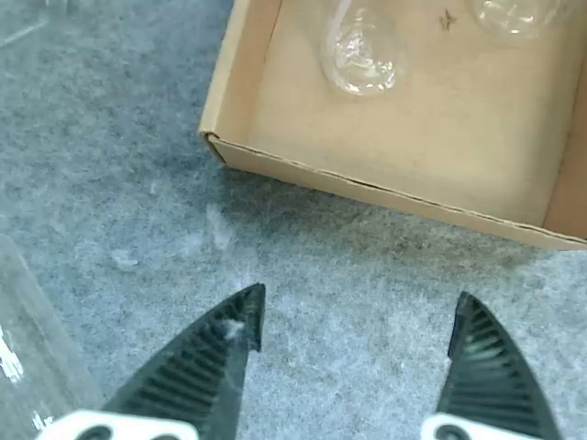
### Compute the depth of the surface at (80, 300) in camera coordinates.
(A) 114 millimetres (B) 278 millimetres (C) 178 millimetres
(C)

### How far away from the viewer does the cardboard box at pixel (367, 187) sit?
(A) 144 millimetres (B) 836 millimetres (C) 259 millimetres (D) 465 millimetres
(A)

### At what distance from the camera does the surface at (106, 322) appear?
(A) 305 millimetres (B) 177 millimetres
(B)

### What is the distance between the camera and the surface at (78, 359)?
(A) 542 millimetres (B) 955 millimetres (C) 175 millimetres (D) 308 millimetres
(C)

